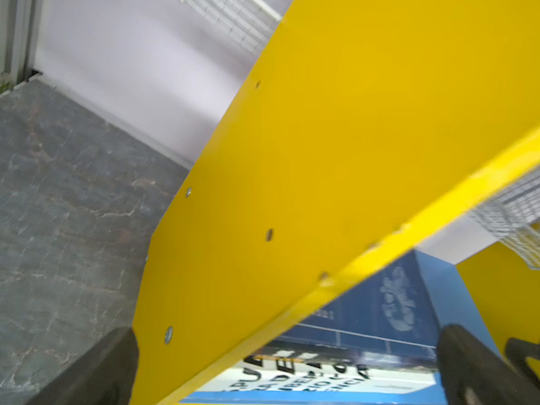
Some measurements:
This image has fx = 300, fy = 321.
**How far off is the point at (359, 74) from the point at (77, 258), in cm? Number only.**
36.1

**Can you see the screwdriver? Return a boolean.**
False

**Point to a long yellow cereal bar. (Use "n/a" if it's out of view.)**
n/a

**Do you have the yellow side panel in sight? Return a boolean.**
True

